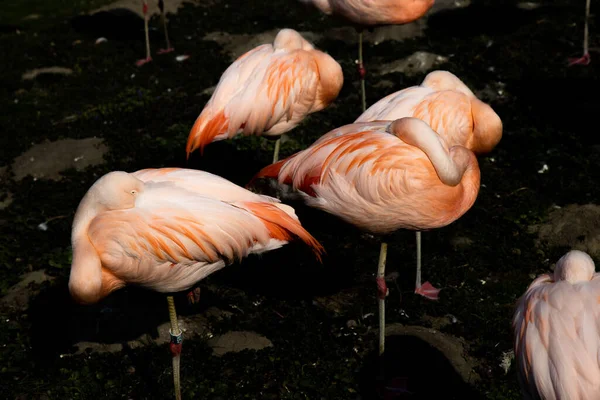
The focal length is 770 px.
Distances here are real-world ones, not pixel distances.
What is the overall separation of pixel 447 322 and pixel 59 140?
422 cm

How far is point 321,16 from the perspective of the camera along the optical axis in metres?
9.51

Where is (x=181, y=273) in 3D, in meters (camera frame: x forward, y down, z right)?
(3.81, 0.37, -0.59)

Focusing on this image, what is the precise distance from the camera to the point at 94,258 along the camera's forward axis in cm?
355

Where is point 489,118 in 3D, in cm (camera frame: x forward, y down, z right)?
(451, -48, 112)

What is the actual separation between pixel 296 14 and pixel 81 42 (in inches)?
106

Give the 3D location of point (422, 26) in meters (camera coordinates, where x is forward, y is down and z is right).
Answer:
(8.88, -2.01, 1.42)

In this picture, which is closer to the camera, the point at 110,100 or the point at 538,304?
the point at 538,304

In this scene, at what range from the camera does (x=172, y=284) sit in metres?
3.86

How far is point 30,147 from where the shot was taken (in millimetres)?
6977

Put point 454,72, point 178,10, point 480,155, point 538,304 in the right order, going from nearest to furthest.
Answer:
point 538,304, point 480,155, point 454,72, point 178,10

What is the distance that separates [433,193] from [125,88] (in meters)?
5.21

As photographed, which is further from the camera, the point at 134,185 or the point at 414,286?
the point at 414,286

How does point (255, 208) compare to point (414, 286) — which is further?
point (414, 286)

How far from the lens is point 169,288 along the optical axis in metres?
3.89

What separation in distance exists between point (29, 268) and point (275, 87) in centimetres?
209

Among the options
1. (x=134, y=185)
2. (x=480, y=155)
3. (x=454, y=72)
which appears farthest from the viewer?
(x=454, y=72)

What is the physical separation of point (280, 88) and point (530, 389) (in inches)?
118

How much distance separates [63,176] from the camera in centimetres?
646

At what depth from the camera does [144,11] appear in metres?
9.12

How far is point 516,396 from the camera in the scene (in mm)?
3879

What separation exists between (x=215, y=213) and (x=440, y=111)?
1.59 meters

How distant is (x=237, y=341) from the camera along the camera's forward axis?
445 centimetres
